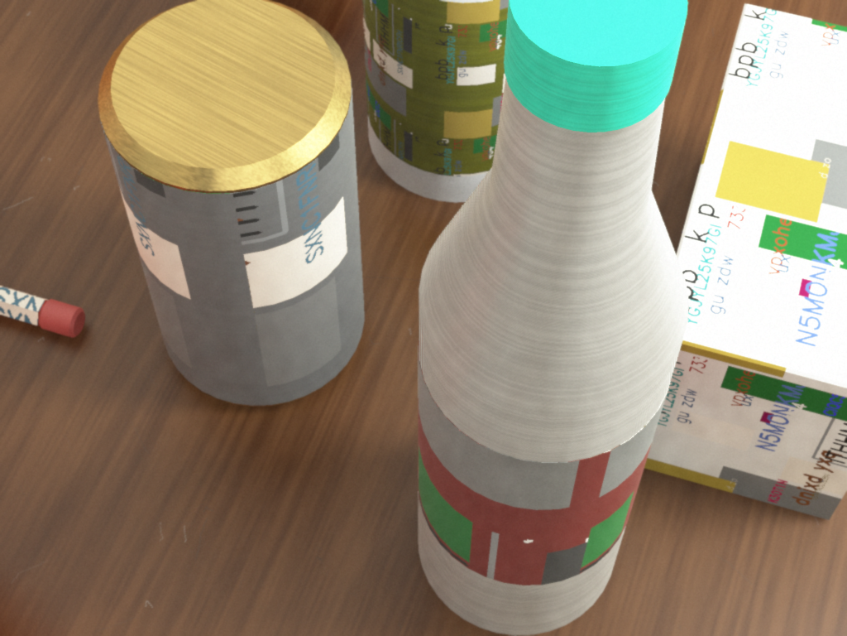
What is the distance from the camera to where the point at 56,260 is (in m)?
0.49

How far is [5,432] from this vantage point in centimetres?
46.0

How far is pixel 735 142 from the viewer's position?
424 millimetres

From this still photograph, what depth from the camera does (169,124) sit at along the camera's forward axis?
37.0 cm

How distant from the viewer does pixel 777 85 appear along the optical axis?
0.43 m

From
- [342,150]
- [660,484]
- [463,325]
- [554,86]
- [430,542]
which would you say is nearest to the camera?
[554,86]

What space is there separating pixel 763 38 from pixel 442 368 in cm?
18.8

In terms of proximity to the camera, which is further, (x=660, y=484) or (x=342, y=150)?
(x=660, y=484)

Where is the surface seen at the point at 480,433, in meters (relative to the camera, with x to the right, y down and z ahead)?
(0.013, 0.026, 0.327)

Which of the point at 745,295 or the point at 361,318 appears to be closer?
the point at 745,295

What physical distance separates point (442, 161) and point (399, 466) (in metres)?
0.10

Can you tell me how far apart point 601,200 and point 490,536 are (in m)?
0.13

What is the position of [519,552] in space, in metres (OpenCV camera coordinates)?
(0.025, 0.060, 0.374)

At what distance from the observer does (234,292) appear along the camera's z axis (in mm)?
404

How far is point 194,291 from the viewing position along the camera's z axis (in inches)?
16.03

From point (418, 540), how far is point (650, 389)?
136 millimetres

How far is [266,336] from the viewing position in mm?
425
